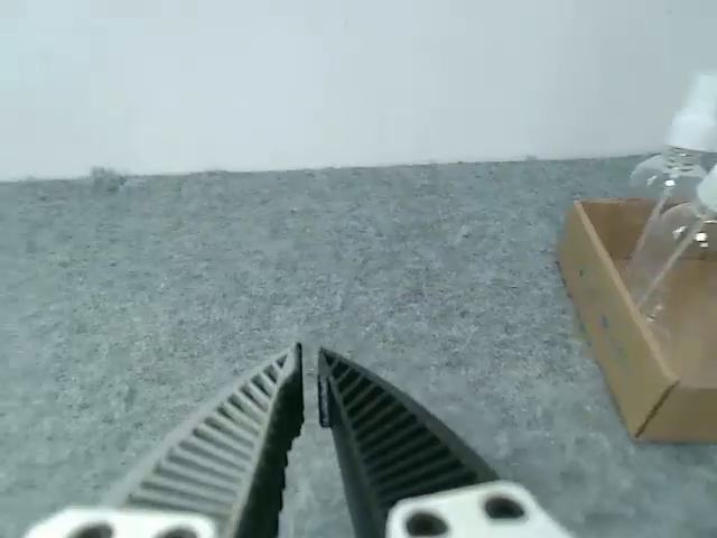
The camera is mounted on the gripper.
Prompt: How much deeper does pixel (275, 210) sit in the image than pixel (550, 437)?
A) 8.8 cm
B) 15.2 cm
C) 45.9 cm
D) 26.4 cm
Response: B

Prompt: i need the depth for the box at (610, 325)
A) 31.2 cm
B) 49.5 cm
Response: A

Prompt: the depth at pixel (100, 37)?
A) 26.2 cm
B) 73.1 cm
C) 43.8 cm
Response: C

